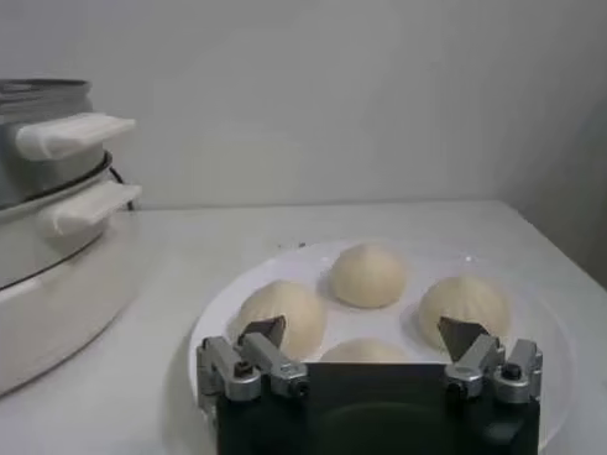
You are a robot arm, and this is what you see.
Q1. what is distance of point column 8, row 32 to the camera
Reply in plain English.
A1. From where the picture was taken, point column 8, row 32 is about 60.6 centimetres away.

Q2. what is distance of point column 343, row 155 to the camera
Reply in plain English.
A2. From where the picture was taken, point column 343, row 155 is about 62.0 centimetres away.

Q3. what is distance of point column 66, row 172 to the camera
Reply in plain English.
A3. From where the picture was taken, point column 66, row 172 is about 34.9 centimetres away.

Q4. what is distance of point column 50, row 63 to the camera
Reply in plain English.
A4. From where the picture was taken, point column 50, row 63 is about 61.6 centimetres away.

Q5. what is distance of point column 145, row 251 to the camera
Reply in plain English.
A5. From where the picture was taken, point column 145, row 251 is about 57.6 centimetres away.

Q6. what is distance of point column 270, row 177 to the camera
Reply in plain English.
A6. From where the picture was taken, point column 270, row 177 is about 64.5 centimetres away.

